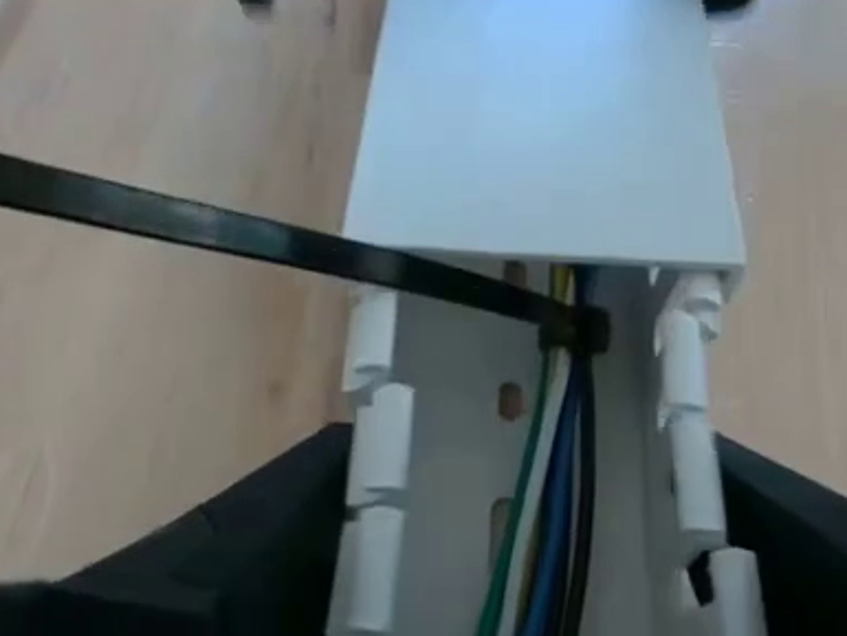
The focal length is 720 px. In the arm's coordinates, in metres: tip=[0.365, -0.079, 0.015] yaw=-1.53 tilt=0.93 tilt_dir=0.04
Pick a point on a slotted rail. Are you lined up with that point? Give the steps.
Slotted rail: pixel (438, 485)
Where the gripper would land if lowered straight down: (509, 498)
Gap right in the picture ≈ -0.012 m
Gap up in the picture ≈ 0.005 m
Picture right, in the arm's axes = (cos(yaw), sin(yaw)) = (cos(-1.53), sin(-1.53)) = (0.041, -0.999)
Picture up, in the arm's axes = (-sin(yaw), cos(yaw)) = (0.999, 0.041)
Move = gap right × picture right + gap up × picture up = -0.012 × (0.041, -0.999) + 0.005 × (0.999, 0.041) = (0.005, 0.012) m
Goal = tip + move = (0.365, -0.079) + (0.005, 0.012) = (0.370, -0.067) m
Distance to move = √(0.005² + 0.012²) = 0.013 m
Lined up (within 0.02 m)? 0.013 < 0.02, so yes
